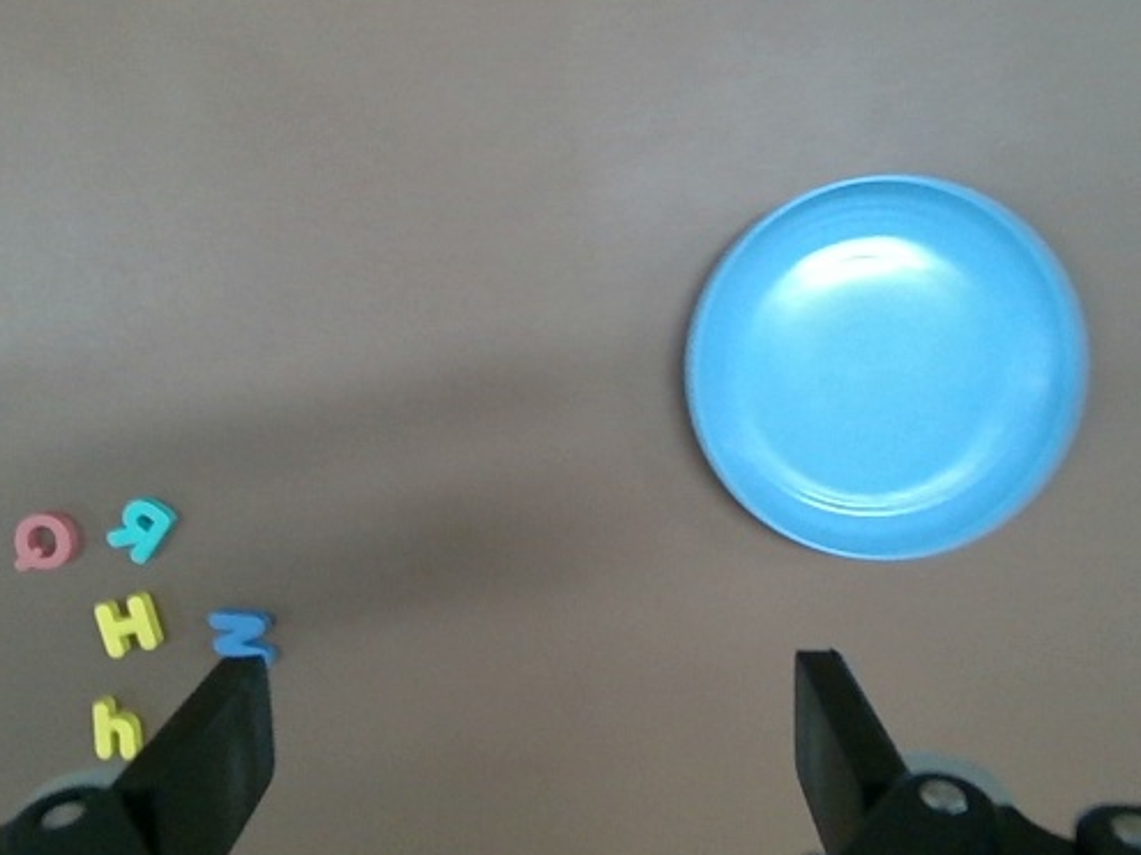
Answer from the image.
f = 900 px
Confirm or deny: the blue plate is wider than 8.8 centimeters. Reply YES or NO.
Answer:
YES
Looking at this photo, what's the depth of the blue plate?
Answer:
47.0 centimeters
